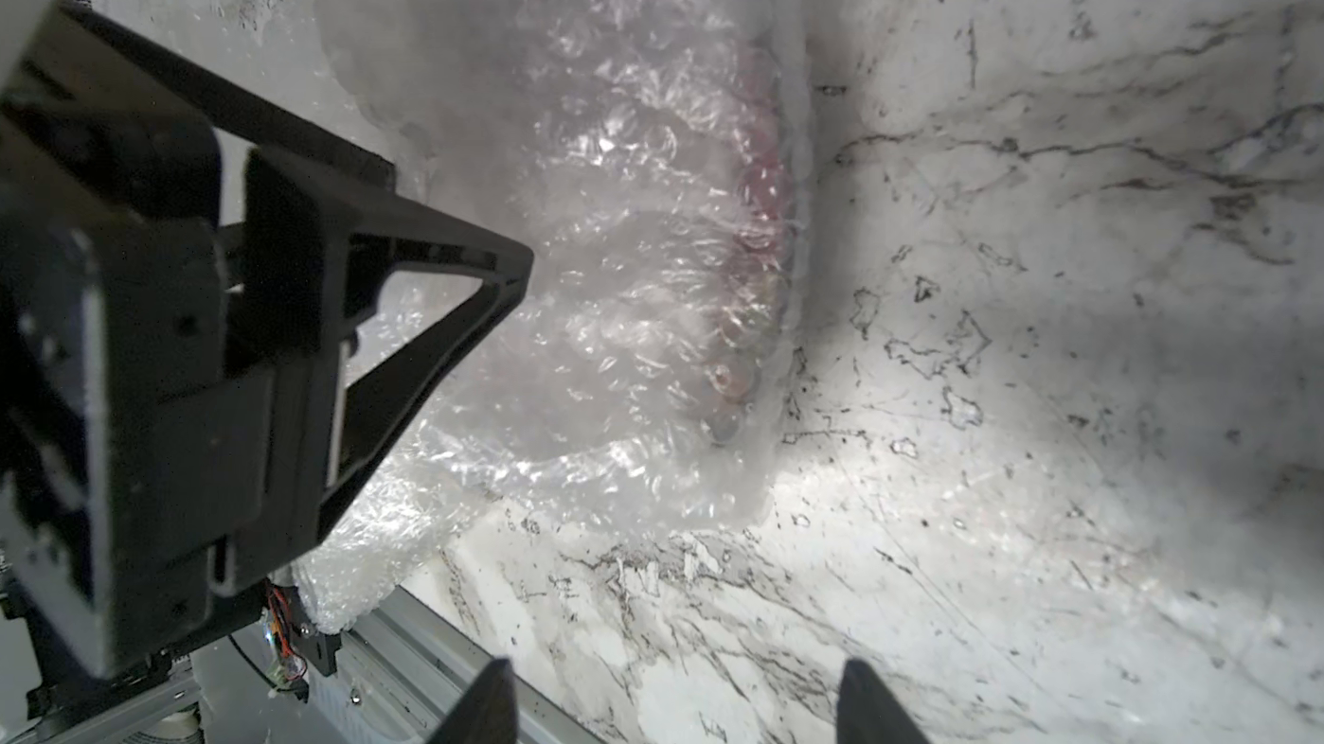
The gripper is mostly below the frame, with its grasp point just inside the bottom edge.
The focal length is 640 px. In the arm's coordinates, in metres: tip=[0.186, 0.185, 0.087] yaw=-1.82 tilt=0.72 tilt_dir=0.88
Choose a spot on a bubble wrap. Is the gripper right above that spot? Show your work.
Bubble wrap: pixel (607, 182)
Going straight down, the gripper lands at: (885, 515)
Error right in the image: about -0.067 m
Error up in the image: about 0.075 m
Image right, in the arm's axes = (cos(yaw), sin(yaw)) = (cos(-1.82), sin(-1.82)) = (-0.247, -0.969)
Image up, in the arm's axes = (-sin(yaw), cos(yaw)) = (0.969, -0.247)
Move = error right * image right + error up * image up = -0.067 * (-0.247, -0.969) + 0.075 * (0.969, -0.247) = (0.089, 0.046) m
Goal = tip + move = (0.186, 0.185) + (0.089, 0.046) = (0.275, 0.231) m
Distance to move = sqrt(0.089^2 + 0.046^2) = 0.100 m
Lined up (within 0.02 m)? 0.100 >= 0.02, so no
